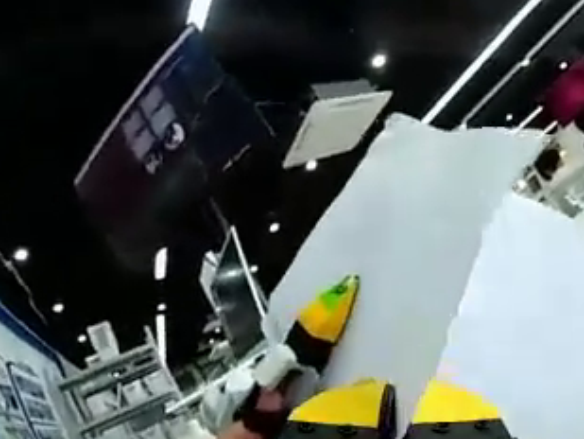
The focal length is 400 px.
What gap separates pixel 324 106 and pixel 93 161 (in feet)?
8.122

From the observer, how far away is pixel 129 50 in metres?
2.340

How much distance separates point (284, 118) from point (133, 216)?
2715mm

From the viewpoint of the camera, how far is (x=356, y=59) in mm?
3337

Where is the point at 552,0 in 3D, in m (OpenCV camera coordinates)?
(2.882, -2.588, 3.376)

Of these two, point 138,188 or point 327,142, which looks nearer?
point 138,188

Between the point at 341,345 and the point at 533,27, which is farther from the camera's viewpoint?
the point at 533,27

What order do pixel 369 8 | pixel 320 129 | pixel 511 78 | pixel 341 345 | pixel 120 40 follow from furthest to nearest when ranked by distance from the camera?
pixel 511 78 → pixel 320 129 → pixel 369 8 → pixel 120 40 → pixel 341 345

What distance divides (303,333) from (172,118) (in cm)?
76.0

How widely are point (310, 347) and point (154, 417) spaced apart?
511.4 centimetres

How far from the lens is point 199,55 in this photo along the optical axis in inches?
32.75

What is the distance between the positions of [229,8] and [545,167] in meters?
2.568

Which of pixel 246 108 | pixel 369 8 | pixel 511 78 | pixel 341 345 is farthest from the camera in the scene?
pixel 511 78

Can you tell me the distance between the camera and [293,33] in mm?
2824

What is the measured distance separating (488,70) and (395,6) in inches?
86.63

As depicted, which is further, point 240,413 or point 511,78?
point 511,78

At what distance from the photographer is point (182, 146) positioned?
886mm

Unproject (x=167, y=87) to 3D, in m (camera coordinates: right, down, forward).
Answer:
(-0.307, -0.299, 0.878)

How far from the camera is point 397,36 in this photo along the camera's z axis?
10.634 ft

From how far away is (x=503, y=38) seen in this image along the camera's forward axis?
351.7cm

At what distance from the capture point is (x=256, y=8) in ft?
8.152

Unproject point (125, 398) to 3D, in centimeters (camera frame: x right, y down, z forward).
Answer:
(-213.6, 212.0, 421.7)

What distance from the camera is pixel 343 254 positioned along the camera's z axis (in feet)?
0.966
